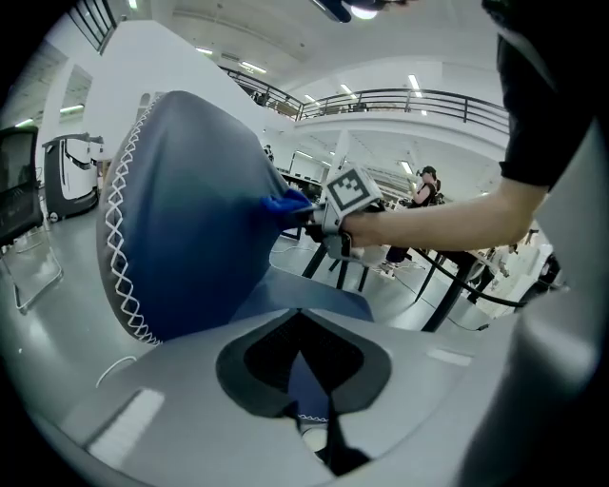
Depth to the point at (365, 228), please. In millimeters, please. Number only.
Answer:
229
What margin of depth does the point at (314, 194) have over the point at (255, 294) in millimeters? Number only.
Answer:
4445
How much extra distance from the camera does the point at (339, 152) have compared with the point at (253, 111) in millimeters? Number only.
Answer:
771
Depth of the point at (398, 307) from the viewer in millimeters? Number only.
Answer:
1119
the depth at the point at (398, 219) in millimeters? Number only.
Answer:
204
